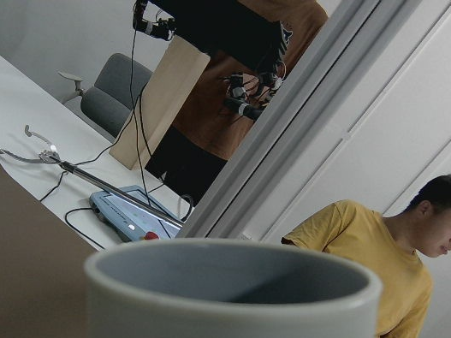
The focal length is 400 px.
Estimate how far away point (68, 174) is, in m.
0.947
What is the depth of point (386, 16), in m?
0.367
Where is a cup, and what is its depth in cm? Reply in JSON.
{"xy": [204, 324], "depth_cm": 8.7}
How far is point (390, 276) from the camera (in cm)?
132.0
